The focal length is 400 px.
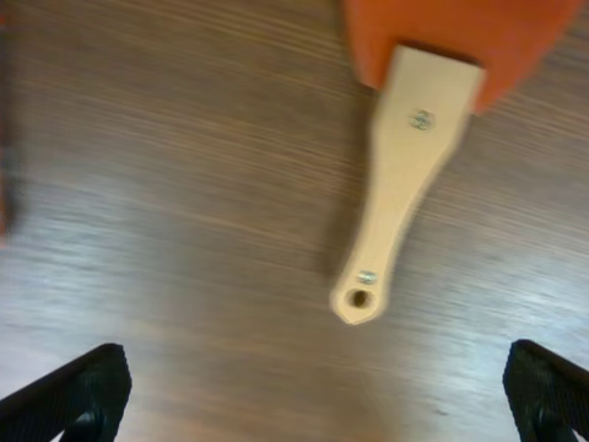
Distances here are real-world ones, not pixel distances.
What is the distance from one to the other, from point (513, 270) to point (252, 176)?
141 mm

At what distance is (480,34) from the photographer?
146 mm

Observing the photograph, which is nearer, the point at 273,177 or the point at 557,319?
the point at 273,177

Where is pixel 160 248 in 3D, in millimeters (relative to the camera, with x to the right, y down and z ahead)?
(-68, 14, 207)

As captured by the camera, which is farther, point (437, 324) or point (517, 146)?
point (437, 324)

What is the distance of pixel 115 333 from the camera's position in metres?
0.232

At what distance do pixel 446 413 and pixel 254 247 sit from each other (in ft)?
0.532

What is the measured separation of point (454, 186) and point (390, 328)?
8.7 cm

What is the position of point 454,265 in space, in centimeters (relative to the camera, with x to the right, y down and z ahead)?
(8.2, 2.3, 20.0)

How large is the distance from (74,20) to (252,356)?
18.5 centimetres

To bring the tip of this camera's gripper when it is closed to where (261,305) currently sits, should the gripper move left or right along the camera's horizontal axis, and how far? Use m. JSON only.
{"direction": "left", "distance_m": 0.023}

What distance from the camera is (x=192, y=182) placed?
0.191m

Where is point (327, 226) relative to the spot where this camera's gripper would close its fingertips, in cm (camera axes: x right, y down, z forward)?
(1.1, -3.1, 10.0)

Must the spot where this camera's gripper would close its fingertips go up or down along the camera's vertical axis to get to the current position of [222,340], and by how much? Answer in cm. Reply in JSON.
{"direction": "down", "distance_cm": 3.4}

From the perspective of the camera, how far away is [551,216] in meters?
0.185

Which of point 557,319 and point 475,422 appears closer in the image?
point 557,319

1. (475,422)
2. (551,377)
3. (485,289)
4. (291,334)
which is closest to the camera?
(551,377)

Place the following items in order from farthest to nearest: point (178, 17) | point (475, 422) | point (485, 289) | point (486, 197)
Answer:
point (475, 422), point (485, 289), point (486, 197), point (178, 17)

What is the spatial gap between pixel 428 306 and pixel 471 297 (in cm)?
2.3

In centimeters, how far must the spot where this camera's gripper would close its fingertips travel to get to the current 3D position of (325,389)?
16.1

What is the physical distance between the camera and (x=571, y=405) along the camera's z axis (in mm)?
69

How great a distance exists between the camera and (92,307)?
0.739ft

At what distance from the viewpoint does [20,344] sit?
24.0cm

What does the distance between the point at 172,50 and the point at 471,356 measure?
220mm

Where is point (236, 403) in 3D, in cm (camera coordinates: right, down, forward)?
(-3.6, 11.3, 24.9)

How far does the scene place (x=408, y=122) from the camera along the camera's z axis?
15.6 cm

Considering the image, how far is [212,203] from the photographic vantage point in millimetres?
194
